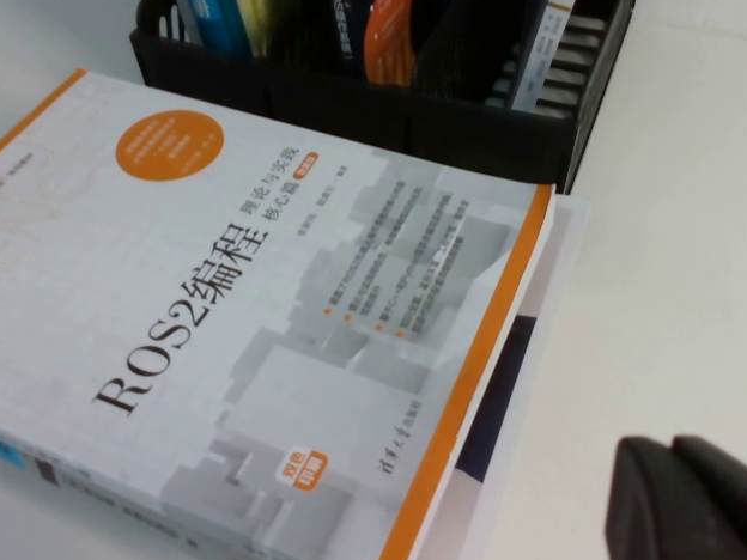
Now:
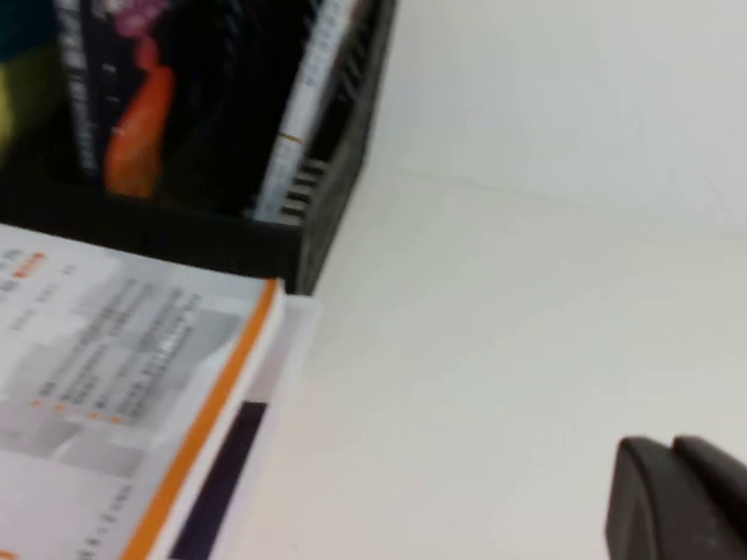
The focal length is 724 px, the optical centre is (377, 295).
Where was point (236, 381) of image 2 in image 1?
[511, 303]
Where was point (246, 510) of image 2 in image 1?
[517, 425]
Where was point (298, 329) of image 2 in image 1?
[563, 232]
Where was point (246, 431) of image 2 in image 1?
[512, 342]
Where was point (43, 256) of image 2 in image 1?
[318, 156]
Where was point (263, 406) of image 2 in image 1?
[533, 320]
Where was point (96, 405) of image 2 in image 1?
[380, 317]
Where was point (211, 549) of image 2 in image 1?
[486, 461]
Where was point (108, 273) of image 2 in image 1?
[378, 175]
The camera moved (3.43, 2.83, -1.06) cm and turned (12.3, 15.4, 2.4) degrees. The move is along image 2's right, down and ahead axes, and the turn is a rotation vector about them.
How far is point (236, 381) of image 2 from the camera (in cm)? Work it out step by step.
Match in image 1: (511, 303)
Lens distortion: small
Without the rotation = (511, 303) rotated by (-12.3, -15.4, -2.4) degrees = (318, 459)
Shift in x = 318 - 236 = 82 px
Pixels from centre = 318 - 377 = -59 px
Depth = (focal length * move right - pixels from centre * move ahead) / shift = (724 * 3.43 - (-59) * (-1.06)) / 82 = (2483.32 - 62.54) / 82 = 2420.78 / 82 = 29.5 cm
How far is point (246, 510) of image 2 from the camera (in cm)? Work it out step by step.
Match in image 1: (517, 425)
Lens distortion: small
Without the rotation = (517, 425) rotated by (-12.3, -15.4, -2.4) degrees = (331, 589)
Shift in x = 331 - 246 = 85 px
Pixels from centre = 331 - 377 = -46 px
Depth = (focal length * move right - pixels from centre * move ahead) / shift = (724 * 3.43 - (-46) * (-1.06)) / 85 = (2483.32 - 48.76) / 85 = 2434.56 / 85 = 28.6 cm
